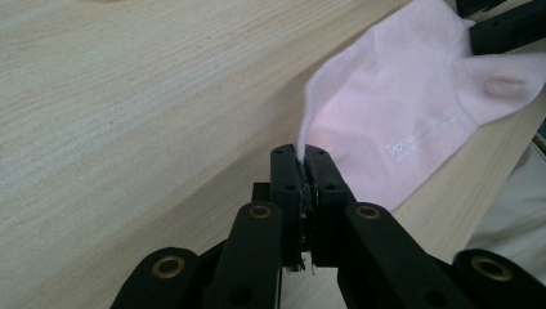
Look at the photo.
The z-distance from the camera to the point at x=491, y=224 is 19.4 cm.
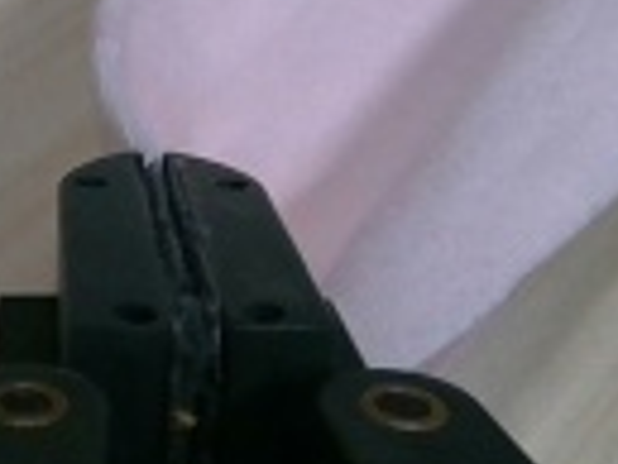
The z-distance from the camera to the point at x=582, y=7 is 16.3 cm.
